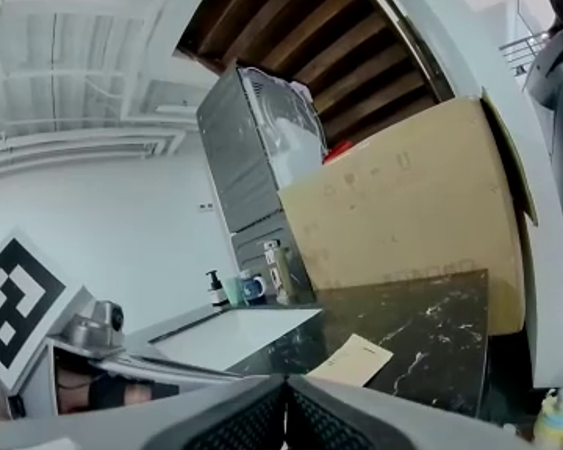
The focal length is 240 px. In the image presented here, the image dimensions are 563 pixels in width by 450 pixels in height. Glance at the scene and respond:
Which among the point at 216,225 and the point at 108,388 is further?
the point at 216,225

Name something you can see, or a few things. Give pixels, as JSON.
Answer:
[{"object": "tan pack", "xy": [354, 358]}]

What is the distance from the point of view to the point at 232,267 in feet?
9.35

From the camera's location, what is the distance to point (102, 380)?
0.10m

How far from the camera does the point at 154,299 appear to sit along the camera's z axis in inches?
85.62

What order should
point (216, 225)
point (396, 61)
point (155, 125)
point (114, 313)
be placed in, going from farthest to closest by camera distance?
1. point (216, 225)
2. point (155, 125)
3. point (396, 61)
4. point (114, 313)

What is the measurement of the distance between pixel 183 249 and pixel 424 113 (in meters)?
2.60

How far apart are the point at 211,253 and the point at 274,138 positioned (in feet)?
6.41

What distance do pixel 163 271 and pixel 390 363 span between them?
2555 millimetres

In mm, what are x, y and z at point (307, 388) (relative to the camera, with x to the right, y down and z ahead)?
(10, 68, 84)

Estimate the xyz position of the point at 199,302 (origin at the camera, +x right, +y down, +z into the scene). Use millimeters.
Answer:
(-918, 838, 2455)

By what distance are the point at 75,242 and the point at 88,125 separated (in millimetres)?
1225

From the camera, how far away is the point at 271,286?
675 mm

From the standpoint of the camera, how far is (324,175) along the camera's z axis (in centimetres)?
54.3

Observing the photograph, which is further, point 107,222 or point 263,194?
point 107,222

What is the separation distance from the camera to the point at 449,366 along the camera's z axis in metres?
0.15

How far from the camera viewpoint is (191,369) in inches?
4.98

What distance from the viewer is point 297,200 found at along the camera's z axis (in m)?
0.62
